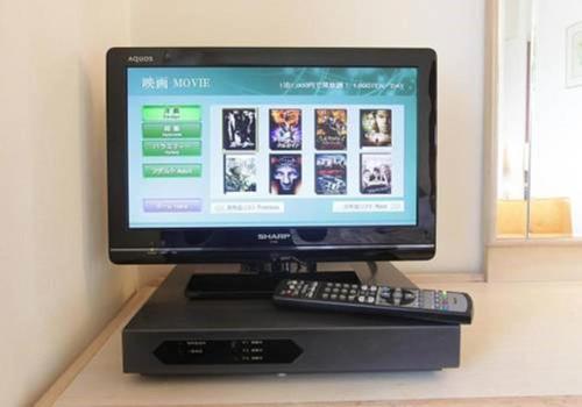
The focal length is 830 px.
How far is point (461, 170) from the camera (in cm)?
118.6
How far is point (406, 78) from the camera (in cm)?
99.0
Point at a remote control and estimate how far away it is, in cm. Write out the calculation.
Pixel: (377, 300)
Edge pixels: (275, 291), (470, 309)
Size in the image = √((470 - 275)² + (309 - 291)²) = 196 px
Actual size ≈ 20.9 cm
Distance from the camera = focal length × actual size / size in the image = 830 × 20.9 / 196 = 88.5 cm
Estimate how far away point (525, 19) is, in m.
1.164
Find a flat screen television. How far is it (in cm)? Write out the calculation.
Pixel: (270, 155)
Edge pixels: (109, 155), (435, 152)
Size in the image = √((435 - 109)² + (155 - 152)²) = 326 px
Actual size ≈ 38.7 cm
Distance from the camera = focal length × actual size / size in the image = 830 × 38.7 / 326 = 98.5 cm
